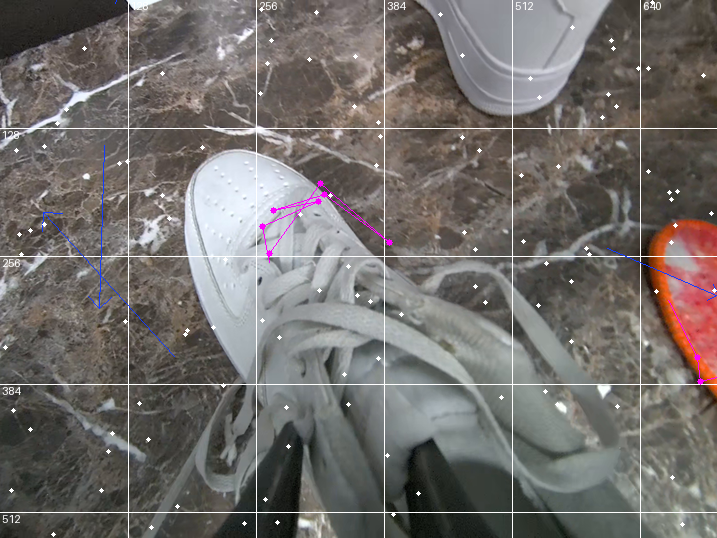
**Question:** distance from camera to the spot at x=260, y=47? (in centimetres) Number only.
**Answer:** 27.0

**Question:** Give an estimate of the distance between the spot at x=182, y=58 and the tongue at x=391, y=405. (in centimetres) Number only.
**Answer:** 33.6

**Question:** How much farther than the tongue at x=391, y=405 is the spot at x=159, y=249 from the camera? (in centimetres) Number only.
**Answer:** 13.9

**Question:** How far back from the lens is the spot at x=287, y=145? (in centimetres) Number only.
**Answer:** 23.9

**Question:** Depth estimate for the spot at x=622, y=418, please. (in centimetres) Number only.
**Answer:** 17.7

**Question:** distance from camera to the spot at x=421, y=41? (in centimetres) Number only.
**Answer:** 26.2

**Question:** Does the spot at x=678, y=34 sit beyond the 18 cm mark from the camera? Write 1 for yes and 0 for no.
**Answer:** 1

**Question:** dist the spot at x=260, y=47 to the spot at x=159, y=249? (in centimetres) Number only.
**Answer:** 19.3

